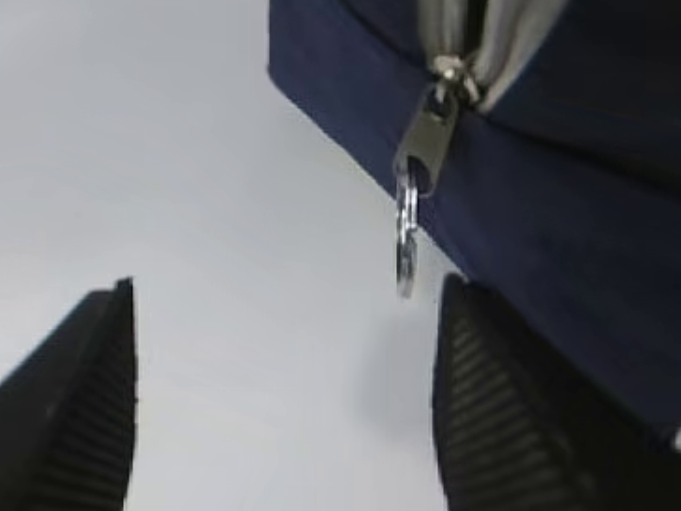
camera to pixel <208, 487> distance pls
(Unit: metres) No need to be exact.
~0.23 metres
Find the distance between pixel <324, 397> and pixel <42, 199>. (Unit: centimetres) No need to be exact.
~10 centimetres
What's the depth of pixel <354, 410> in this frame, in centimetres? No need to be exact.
~24 centimetres
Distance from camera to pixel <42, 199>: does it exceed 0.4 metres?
nope
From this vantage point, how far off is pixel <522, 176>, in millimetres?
~159 millimetres
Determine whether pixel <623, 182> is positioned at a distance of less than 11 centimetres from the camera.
nope
